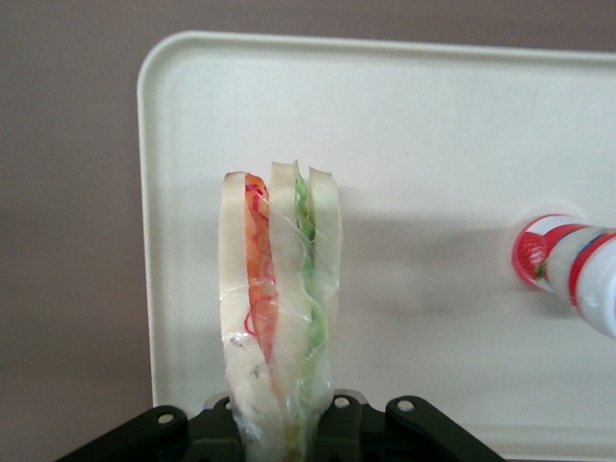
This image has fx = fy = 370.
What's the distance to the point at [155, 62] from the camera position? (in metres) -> About 0.211 m.
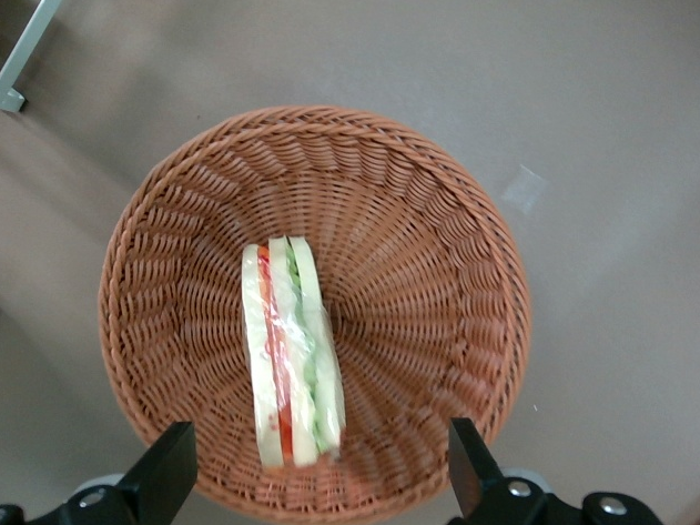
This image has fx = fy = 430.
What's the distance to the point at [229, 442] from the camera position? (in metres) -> About 0.336 m.
